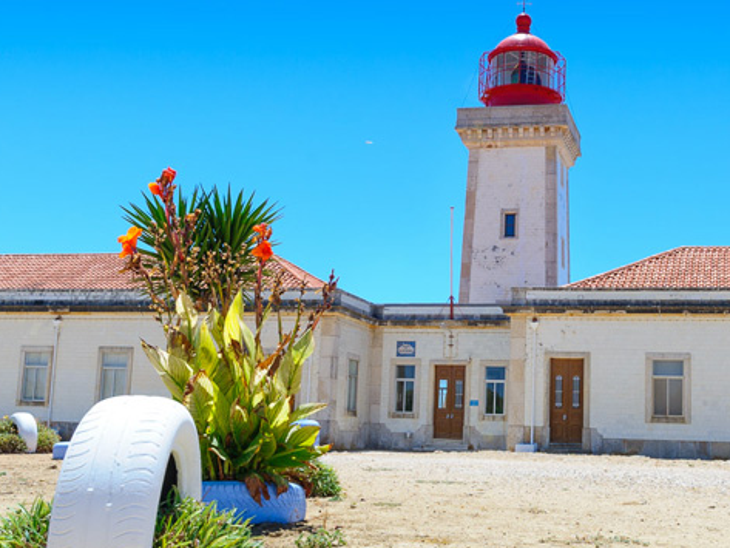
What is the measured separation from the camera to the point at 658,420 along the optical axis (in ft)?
72.3

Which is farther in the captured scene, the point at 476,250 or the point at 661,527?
the point at 476,250

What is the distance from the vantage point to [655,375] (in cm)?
2222

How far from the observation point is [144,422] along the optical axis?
5.05 meters

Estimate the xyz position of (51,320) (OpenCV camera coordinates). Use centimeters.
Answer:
(-819, 124, 2728)

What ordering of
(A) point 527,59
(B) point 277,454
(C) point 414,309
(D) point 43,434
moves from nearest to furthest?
(B) point 277,454 → (D) point 43,434 → (C) point 414,309 → (A) point 527,59

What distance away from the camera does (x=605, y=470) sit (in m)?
16.2

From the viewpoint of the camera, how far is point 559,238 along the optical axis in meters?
28.4

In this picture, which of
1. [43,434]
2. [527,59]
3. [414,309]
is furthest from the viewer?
[527,59]

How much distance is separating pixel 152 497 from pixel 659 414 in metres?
19.1

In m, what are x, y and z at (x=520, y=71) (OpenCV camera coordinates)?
(5.02, -6.43, 30.79)

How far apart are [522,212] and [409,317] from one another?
498 centimetres

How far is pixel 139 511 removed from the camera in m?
4.70

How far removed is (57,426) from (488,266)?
12.4m

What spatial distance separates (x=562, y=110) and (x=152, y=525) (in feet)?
82.1

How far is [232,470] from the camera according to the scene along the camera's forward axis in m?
7.14

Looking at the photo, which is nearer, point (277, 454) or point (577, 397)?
point (277, 454)

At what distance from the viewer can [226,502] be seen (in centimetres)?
701

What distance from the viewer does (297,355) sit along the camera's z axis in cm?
799

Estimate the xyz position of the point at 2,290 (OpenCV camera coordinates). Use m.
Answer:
(-10.00, 0.48, 28.91)

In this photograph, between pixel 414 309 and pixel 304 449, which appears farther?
pixel 414 309

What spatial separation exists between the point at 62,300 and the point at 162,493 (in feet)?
74.0

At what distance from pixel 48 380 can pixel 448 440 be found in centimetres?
1071
